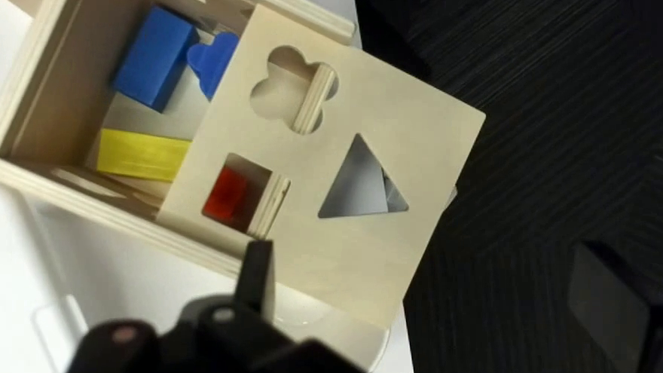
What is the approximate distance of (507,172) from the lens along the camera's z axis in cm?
122.3

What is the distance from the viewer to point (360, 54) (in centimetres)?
28.2

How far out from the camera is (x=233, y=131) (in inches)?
10.78

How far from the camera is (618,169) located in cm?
125.9

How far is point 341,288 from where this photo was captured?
0.936ft

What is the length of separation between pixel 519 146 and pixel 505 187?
0.10 meters

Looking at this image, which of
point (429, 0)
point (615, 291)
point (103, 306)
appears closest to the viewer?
point (615, 291)

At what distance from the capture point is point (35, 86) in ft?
0.85

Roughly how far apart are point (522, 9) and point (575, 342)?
746mm

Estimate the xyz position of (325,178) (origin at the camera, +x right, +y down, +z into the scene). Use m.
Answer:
(-0.003, -0.004, 0.280)

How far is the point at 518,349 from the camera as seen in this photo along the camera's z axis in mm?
1225

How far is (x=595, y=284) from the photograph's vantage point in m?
0.15

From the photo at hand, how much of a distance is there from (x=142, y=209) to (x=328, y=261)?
103 mm

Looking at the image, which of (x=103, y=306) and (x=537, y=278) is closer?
(x=103, y=306)

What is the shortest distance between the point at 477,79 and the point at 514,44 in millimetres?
115

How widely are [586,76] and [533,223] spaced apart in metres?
0.35

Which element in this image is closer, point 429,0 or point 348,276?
point 348,276

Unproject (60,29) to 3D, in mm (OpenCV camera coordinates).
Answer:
(-128, -74, 261)

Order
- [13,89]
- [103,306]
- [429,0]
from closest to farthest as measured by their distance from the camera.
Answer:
[13,89] → [103,306] → [429,0]

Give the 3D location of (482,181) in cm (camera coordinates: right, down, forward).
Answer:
(32.9, -1.0, 121.5)

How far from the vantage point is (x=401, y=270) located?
290 millimetres

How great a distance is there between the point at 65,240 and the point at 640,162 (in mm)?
1277

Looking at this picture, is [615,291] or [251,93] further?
[251,93]
